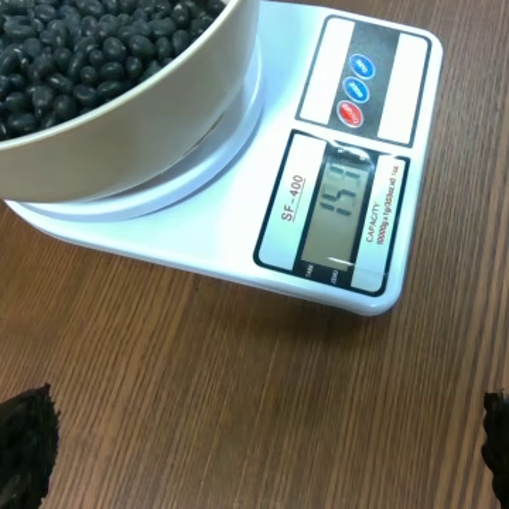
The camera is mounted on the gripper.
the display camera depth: 7.8 inches
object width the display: 0.8 inches
